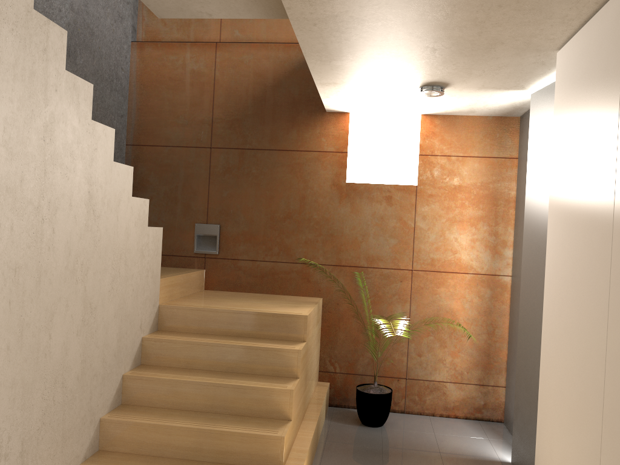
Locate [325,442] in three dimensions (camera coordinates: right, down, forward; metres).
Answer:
(0.11, 1.49, 3.82)

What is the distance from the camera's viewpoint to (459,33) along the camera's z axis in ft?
8.86

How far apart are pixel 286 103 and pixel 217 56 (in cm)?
75

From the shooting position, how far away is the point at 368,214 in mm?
4568

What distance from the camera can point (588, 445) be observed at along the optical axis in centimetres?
219

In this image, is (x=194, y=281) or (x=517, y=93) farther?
(x=194, y=281)

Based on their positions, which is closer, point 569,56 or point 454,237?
point 569,56

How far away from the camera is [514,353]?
4.21 m

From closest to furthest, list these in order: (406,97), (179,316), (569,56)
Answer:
(569,56) → (179,316) → (406,97)

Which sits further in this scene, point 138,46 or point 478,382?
point 138,46

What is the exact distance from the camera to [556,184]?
275 centimetres

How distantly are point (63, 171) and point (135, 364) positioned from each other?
1433mm

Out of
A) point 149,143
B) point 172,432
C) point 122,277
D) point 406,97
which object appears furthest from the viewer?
point 149,143

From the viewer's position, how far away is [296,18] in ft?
8.59

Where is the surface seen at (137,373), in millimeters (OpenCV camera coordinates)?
(-1055, 866, 3287)

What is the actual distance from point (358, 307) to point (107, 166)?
2.45 metres

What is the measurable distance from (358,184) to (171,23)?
2.27 m

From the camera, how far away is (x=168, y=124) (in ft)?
15.7

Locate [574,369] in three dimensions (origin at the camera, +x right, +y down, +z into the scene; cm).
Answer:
(117, 60, 238)

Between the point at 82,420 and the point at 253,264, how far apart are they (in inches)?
83.5

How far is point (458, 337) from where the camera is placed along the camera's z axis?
4.47 metres

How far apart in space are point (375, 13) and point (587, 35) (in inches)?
38.1

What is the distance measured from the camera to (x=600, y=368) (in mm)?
2109
